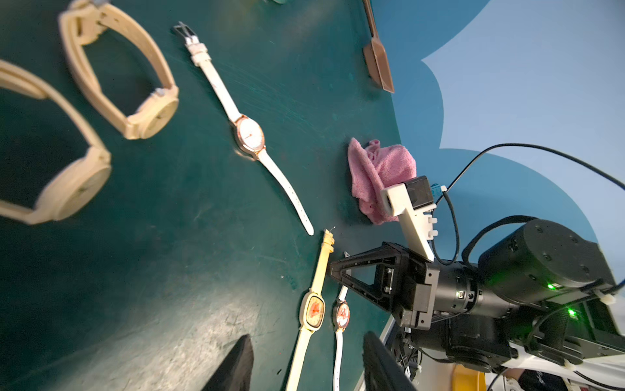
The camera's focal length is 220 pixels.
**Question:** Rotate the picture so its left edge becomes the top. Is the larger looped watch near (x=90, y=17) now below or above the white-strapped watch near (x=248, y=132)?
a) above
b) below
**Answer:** a)

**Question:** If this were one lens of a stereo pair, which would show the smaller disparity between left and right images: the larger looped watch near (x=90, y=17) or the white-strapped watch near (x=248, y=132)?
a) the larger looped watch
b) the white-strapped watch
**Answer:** b)

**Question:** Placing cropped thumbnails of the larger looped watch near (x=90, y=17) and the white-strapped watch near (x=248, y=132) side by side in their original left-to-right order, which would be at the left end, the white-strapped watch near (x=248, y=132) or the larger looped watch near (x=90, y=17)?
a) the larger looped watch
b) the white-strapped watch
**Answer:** a)

